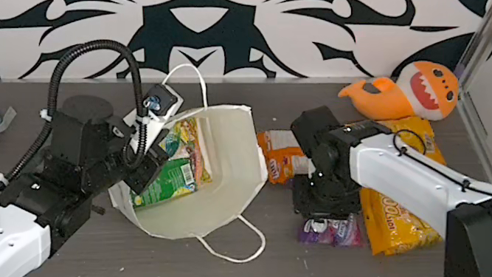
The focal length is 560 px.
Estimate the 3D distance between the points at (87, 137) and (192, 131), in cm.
46.3
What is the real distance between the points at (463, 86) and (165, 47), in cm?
67.8
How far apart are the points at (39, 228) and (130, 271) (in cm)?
42.6
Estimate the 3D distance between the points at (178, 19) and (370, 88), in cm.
42.9
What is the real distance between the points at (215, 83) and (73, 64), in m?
0.70
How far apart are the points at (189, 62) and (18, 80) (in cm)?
39.6
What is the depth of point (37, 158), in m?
0.63
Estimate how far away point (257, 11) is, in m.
1.15
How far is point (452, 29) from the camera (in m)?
1.18
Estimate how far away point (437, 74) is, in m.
1.12
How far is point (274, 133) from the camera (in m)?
1.12
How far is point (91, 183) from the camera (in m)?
0.65
